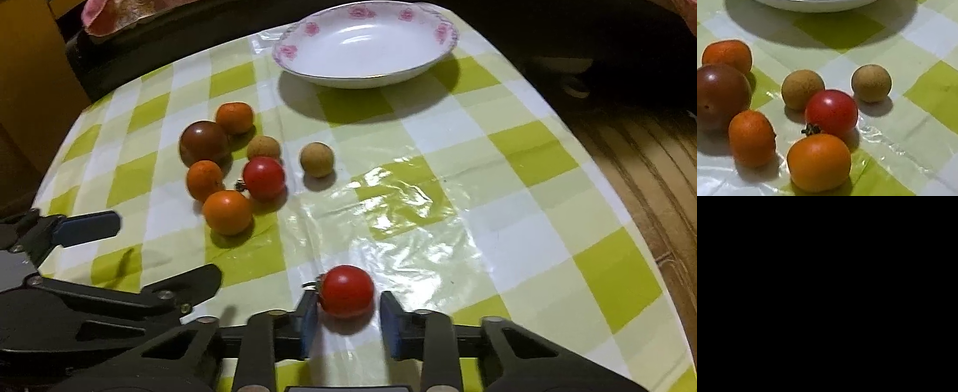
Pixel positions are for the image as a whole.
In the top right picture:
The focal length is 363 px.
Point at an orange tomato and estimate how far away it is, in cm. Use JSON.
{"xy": [818, 163], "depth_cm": 17.8}
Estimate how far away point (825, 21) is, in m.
0.29
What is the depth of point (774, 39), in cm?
28.2
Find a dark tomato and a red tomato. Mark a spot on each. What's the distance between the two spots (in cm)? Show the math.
Dark tomato: pixel (716, 97), depth ≈ 19.8 cm
Red tomato: pixel (832, 112), depth ≈ 20.0 cm
Offset across the image ≈ 6.5 cm
Depth offset = 20.0 − 19.8 = 0.2 cm
Distance = √(offset across the image² + depth offset²) = √(6.5² + 0.2²) = 6.5 cm
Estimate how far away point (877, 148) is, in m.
0.21
